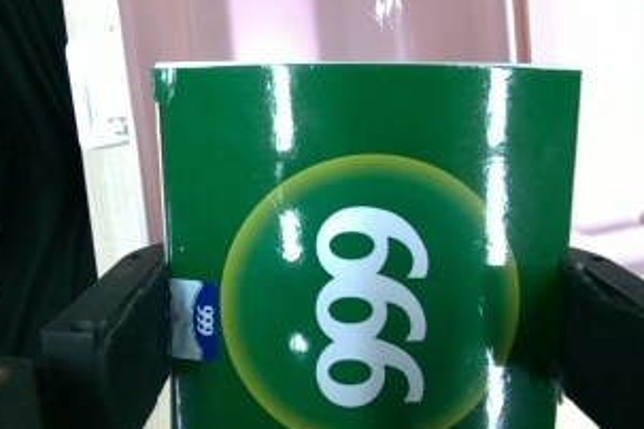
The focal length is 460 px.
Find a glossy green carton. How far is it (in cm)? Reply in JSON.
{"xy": [368, 179], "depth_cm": 7.4}
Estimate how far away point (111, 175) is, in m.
0.296
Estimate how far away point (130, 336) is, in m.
0.069
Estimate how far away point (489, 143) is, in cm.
7.4
